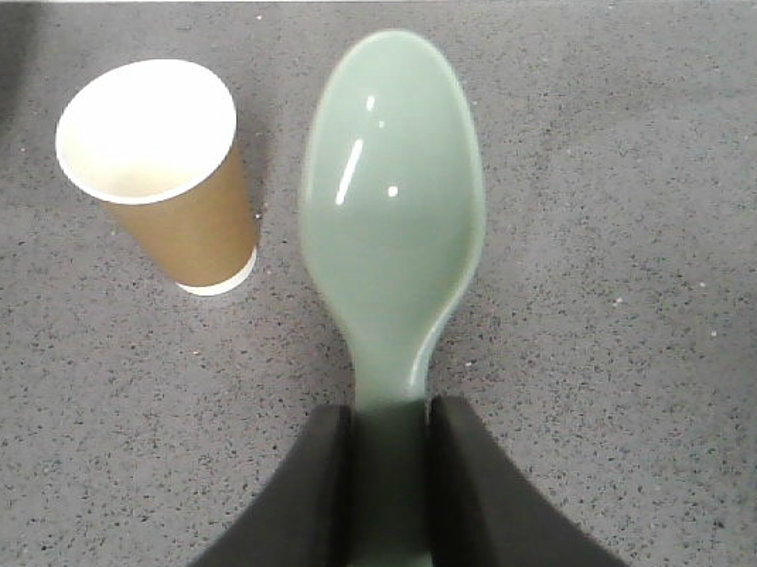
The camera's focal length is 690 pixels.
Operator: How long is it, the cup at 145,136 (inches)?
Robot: 5.1
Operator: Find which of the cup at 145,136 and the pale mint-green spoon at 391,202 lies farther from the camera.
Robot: cup
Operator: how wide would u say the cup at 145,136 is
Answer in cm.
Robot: 8.2
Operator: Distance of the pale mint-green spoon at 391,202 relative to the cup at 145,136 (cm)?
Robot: 27.6
